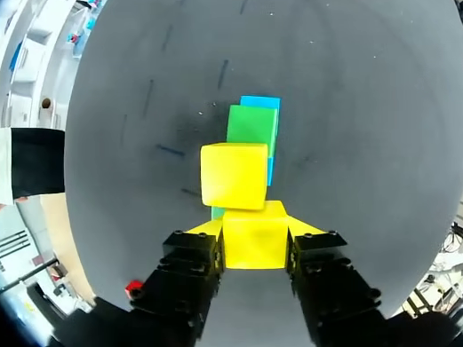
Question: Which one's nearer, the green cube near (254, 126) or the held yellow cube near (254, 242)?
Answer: the held yellow cube

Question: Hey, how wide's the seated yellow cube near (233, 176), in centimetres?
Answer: 3.2 centimetres

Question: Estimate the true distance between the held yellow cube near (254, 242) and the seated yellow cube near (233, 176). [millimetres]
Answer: 35 millimetres

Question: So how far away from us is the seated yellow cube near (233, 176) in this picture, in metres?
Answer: 0.086 metres

